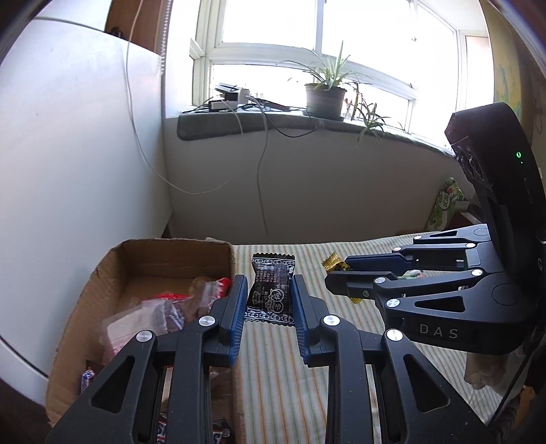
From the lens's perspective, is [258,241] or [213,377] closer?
[213,377]

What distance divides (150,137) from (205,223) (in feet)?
1.112

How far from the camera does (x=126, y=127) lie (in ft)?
1.019

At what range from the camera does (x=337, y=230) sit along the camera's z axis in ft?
2.524

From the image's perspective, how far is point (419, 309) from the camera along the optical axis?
7.0 cm

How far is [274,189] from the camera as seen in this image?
2.125 feet

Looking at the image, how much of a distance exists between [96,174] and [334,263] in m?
0.347

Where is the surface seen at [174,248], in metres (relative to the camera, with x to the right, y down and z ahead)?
(-0.118, 0.028, 0.245)

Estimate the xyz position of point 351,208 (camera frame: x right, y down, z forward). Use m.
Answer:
(0.309, -0.064, 0.731)

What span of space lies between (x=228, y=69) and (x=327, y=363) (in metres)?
1.410

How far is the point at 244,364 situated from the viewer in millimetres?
178

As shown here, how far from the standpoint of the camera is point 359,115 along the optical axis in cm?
53.8

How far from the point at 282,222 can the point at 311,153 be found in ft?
0.824

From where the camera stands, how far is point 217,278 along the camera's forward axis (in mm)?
269

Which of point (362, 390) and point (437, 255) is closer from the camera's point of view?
point (362, 390)

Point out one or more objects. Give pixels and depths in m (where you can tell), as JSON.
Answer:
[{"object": "green packet", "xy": [445, 204], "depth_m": 0.736}, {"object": "black snack packet", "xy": [271, 289], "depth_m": 0.116}, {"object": "yellow candy", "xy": [332, 264], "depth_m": 0.156}, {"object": "white cabinet", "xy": [68, 153]}, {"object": "cardboard box", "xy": [102, 279], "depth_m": 0.187}]

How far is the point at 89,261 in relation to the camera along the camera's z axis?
0.221 m

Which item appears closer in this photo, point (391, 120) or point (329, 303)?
point (329, 303)
